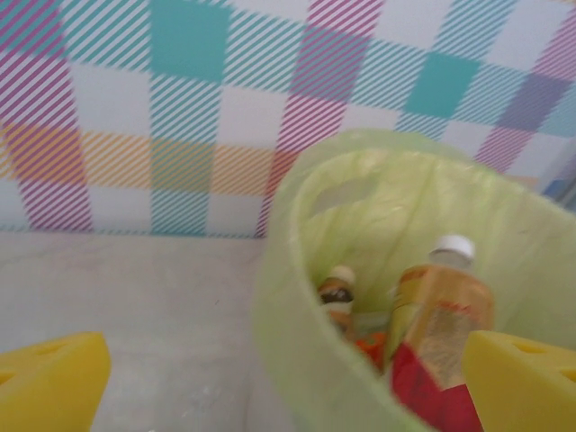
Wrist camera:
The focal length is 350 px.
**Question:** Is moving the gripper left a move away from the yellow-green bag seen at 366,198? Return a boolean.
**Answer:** true

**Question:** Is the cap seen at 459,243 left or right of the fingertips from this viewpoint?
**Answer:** right

